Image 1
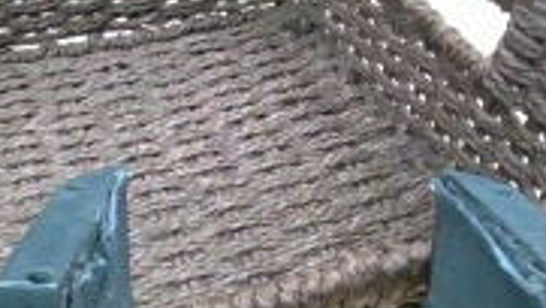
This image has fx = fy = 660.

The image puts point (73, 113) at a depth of 305 mm.
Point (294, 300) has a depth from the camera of 105 mm.
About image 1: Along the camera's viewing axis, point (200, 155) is 286 mm out.
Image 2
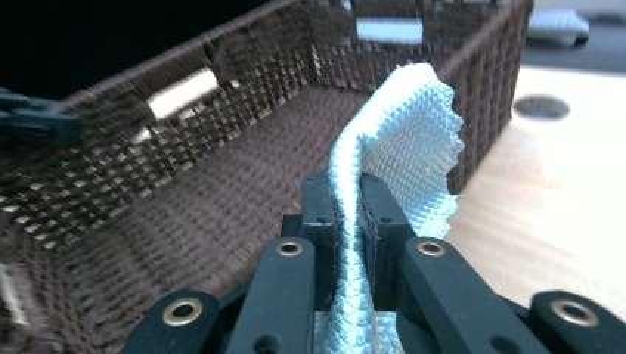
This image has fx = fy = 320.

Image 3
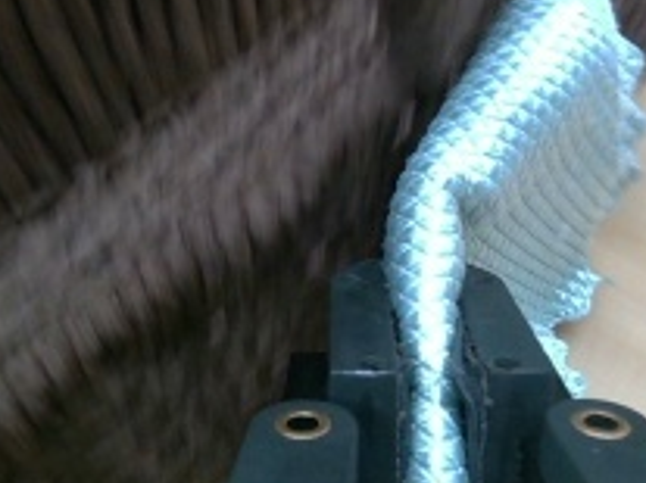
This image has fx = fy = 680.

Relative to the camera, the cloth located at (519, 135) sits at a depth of 104 mm.
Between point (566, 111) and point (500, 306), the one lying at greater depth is point (566, 111).
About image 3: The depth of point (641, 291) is 160 mm.
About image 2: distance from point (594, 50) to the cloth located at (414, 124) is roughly 1932 mm
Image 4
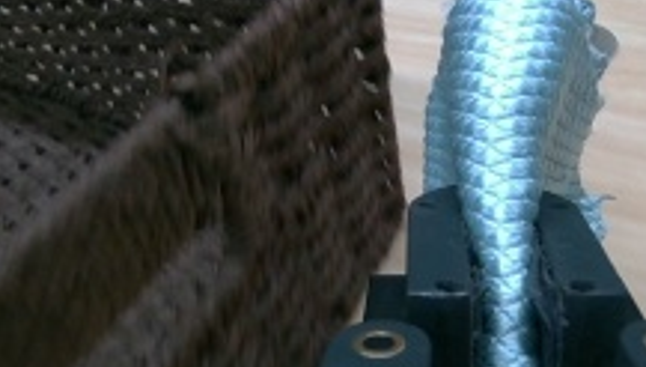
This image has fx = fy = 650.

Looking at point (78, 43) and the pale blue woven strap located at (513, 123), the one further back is point (78, 43).
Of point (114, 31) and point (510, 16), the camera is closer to point (510, 16).
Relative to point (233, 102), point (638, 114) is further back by 139 mm.
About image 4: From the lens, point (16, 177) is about 309 mm away.
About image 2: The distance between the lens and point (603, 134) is 281 mm.
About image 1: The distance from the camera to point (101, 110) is 308 mm.
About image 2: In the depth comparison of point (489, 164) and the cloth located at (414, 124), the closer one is the cloth located at (414, 124).
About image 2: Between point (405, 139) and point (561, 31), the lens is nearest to point (405, 139).
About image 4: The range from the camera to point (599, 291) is 72 mm.
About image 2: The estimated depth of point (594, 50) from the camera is 1474 mm.
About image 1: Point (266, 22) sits 366 mm from the camera.
